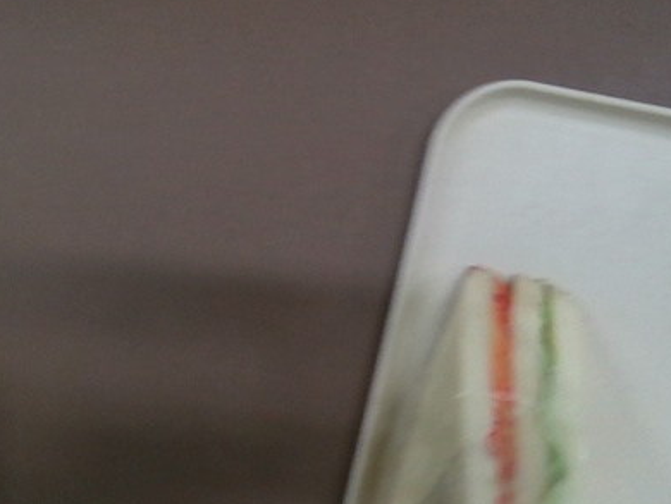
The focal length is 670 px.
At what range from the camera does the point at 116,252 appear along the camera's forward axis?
0.322m

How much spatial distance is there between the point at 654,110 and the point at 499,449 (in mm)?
153

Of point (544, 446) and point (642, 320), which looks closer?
point (544, 446)

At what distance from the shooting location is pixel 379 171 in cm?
30.0

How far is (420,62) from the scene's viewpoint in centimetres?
29.6

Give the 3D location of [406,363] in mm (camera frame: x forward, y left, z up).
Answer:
(298, -32, -50)

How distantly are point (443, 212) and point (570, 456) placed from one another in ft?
0.370

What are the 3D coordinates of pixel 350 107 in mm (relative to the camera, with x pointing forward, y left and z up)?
(301, -6, 65)

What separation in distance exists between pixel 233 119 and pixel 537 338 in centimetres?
16.6

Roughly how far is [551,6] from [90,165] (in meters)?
0.222

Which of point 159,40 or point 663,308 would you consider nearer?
point 663,308

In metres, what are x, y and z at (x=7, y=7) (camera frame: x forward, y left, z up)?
(0.327, 0.161, 0.120)

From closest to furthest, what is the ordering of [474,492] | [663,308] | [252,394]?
1. [474,492]
2. [663,308]
3. [252,394]

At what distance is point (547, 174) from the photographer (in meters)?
0.287

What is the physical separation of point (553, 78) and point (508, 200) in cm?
5.5

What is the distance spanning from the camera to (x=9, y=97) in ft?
1.075

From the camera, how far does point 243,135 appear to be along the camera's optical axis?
310 mm

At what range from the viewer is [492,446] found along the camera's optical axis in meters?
0.232

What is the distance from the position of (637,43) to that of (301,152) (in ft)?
0.489

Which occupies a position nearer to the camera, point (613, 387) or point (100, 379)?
point (613, 387)

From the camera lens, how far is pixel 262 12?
0.306 metres

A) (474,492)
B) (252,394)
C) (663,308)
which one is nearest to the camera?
(474,492)

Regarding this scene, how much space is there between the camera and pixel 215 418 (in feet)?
1.039
